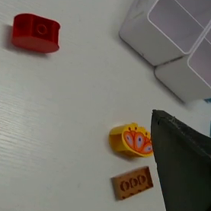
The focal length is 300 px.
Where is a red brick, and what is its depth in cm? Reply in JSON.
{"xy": [36, 33], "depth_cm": 36.8}
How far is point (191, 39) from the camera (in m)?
0.476
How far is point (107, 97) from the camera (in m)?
0.453
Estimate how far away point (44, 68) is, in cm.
40.8
